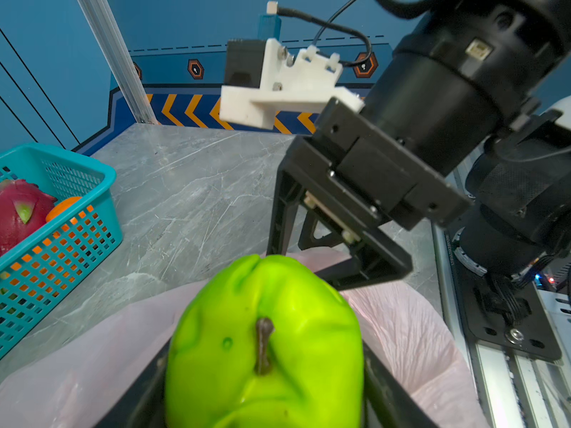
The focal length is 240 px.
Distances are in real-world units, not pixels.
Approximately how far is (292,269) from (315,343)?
0.068 ft

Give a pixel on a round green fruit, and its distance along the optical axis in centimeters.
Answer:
[265,352], 6.2 centimeters

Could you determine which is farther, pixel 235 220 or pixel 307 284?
pixel 235 220

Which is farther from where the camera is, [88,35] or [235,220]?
[88,35]

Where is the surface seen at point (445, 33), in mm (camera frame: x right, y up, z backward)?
(63, 67, -100)

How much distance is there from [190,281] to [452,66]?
0.312 m

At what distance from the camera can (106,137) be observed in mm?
606

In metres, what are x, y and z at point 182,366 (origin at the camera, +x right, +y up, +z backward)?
(-0.028, -0.038, -0.063)

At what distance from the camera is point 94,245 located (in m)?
0.307

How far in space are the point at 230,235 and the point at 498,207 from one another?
11.71 inches

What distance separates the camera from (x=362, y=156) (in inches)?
3.79

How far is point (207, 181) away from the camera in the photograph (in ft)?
1.446

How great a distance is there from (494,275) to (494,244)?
40 mm

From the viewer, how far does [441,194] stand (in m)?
0.091

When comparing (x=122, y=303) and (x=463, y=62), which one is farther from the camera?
(x=122, y=303)

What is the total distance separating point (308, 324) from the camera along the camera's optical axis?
6.8 cm

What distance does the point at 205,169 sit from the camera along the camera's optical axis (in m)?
0.467

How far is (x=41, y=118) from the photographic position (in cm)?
46.4
